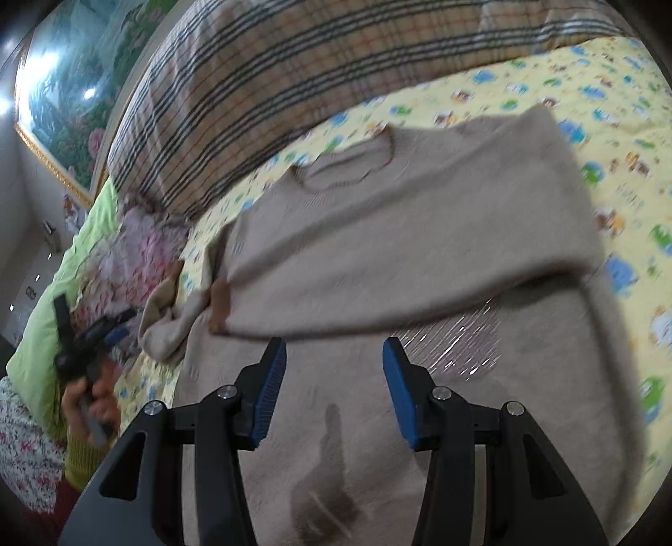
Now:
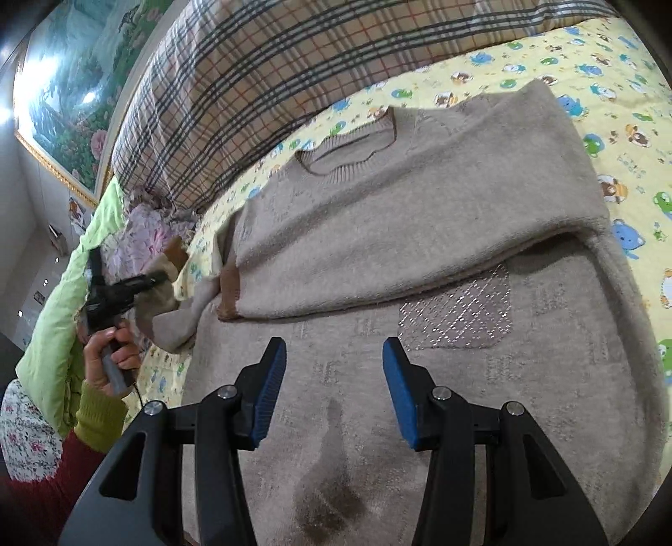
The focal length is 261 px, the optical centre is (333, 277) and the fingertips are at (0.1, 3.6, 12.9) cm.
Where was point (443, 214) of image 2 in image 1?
[436, 243]
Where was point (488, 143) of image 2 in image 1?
[485, 171]
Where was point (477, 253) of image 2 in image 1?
[468, 286]
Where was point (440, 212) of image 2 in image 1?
[433, 241]
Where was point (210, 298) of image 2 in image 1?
[201, 311]
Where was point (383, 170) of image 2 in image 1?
[377, 192]
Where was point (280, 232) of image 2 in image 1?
[272, 250]
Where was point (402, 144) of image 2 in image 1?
[398, 165]
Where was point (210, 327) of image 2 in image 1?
[200, 340]
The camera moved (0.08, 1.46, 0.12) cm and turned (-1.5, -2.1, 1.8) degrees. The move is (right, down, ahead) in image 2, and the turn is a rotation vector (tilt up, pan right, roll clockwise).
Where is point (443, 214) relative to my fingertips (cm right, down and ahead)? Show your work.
In image 1: (436, 243)
Lens distortion: too large to triangulate
Depth ≈ 18.9 cm
Right of the camera ≈ 8.7 cm
Down from the camera ≈ -4.9 cm
Offset = (right, down, depth) - fingertips = (8.7, -4.9, 18.9) - (0.1, 3.6, 12.9) = (8.6, -8.5, 6.0) cm
Between the fingers? no
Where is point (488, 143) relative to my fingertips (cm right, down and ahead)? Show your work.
In image 1: (485, 171)
Lens distortion: too large to triangulate
Depth ≈ 17.6 cm
Right of the camera ≈ 13.6 cm
Down from the camera ≈ -11.7 cm
Offset = (right, down, depth) - fingertips = (13.6, -11.7, 17.6) - (0.1, 3.6, 12.9) = (13.5, -15.3, 4.7) cm
Between the fingers? no
